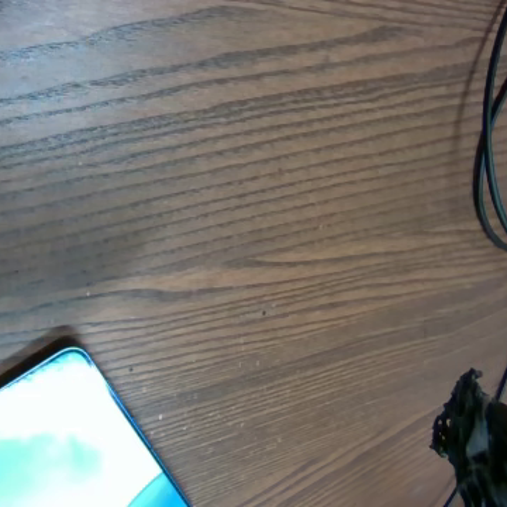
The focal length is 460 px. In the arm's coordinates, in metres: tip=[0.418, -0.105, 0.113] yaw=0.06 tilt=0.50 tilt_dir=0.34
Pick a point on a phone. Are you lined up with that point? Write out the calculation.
Phone: at (68, 455)
Going straight down, the gripper lands at: (68, 253)
Gap right in the picture ≈ -0.010 m
Gap up in the picture ≈ -0.100 m
Picture right, in the arm's axes = (cos(yaw), sin(yaw)) = (cos(0.06), sin(0.06)) = (0.998, 0.060)
Picture up, in the arm's axes = (-sin(yaw), cos(yaw)) = (-0.060, 0.998)
Move = gap right × picture right + gap up × picture up = -0.010 × (0.998, 0.060) + (-0.100) × (-0.060, 0.998) = (-0.004, -0.100) m
Goal = tip + move = (0.418, -0.105) + (-0.004, -0.100) = (0.414, -0.205) m
Distance to move = √((-0.004)² + (-0.100)²) = 0.100 m
Lined up (within 0.02 m)? 0.100 ≥ 0.02, so no
